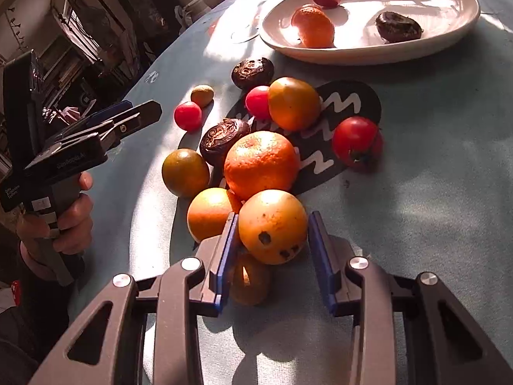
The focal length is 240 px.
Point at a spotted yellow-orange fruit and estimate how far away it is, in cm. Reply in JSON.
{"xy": [273, 225], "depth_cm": 10.8}
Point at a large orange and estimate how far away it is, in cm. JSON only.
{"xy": [261, 163], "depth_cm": 13.0}
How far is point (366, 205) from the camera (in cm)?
12.6
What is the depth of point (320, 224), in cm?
10.5
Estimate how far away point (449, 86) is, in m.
0.14
